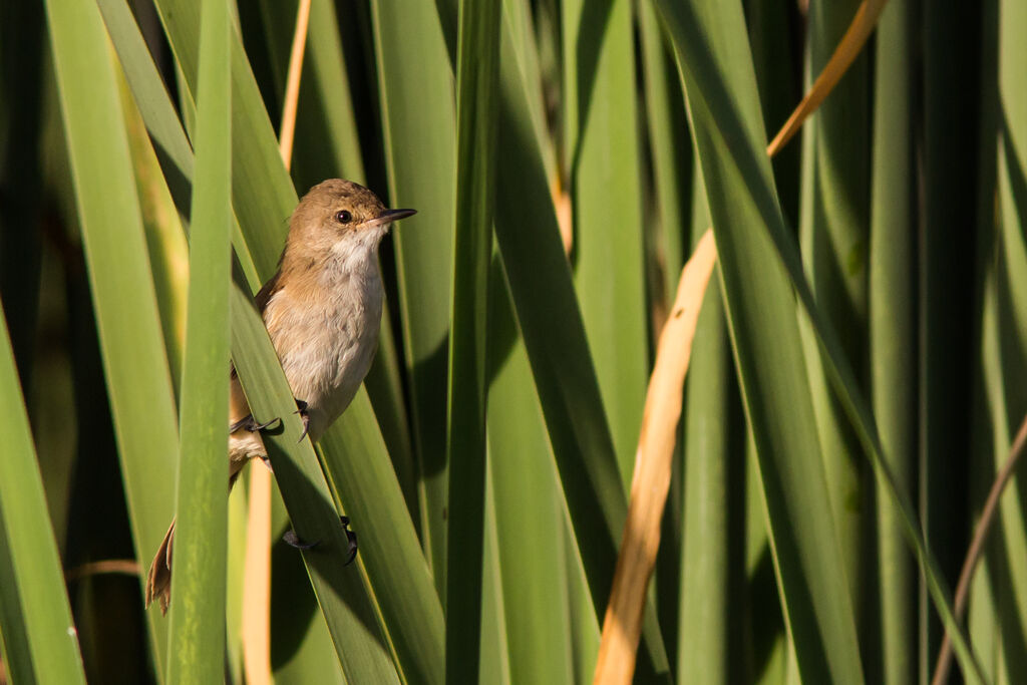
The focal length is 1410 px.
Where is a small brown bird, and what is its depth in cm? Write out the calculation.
Pixel: (312, 324)
Edge pixels: (164, 610), (374, 195)
Size in pixels = sqrt((374 - 164)**2 + (610 - 195)**2) = 465 px
Physical size ~ 12.5 cm
Distance = focal length * physical size / size in pixels = 1410 * 12.5 / 465 = 37.9 cm
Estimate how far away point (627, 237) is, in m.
0.340
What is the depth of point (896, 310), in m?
0.348
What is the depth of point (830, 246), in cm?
35.3
